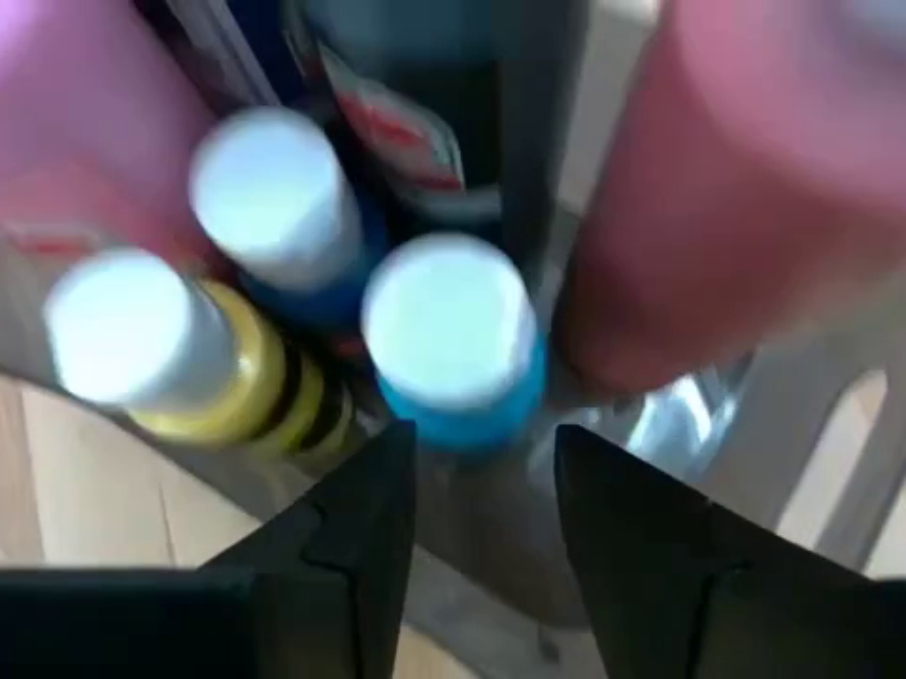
**If the image were rotated 180 degrees in its own plane, which side of the large pink bottle at pixel (x=17, y=110) would the white cap at pixel (x=450, y=314) be on, left or right? Return JSON.**
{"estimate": "left"}

**Suppose the yellow bottle at pixel (x=172, y=355) stays put and the large pink bottle at pixel (x=17, y=110) gets nudged toward it. Seen from the camera, does the large pink bottle at pixel (x=17, y=110) slide left or right? Return JSON.**
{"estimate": "right"}

**Sweeping the white cap at pixel (x=450, y=314) closer to the yellow bottle at pixel (x=172, y=355): fingers go on which side of the white cap at pixel (x=450, y=314), right or left, in the camera view? Return JSON.**
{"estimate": "right"}

**If a gradient fades the image to black at its top edge, which of the large pink bottle at pixel (x=17, y=110) or the yellow bottle at pixel (x=172, y=355) would be dimmed more? Return JSON.**
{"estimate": "the large pink bottle"}

**Cutting away the image from the top down, is the white cap at pixel (x=450, y=314) gone before the large pink bottle at pixel (x=17, y=110)? Return JSON.**
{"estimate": "no"}

